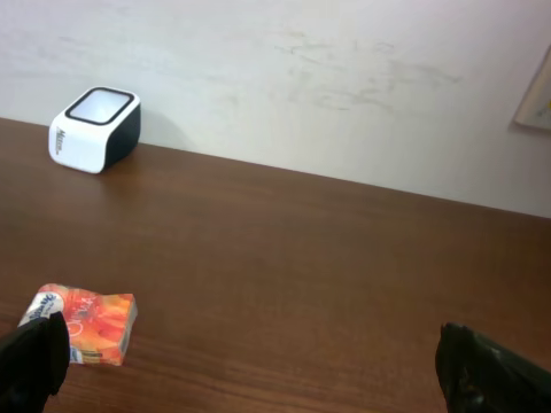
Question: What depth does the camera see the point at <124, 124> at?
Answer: 51.1 centimetres or so.

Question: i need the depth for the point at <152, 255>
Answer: Depth: 37.6 centimetres.

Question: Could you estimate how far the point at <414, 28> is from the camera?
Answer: The point at <414, 28> sits about 52.7 centimetres away.

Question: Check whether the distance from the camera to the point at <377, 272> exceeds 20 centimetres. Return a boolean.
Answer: true

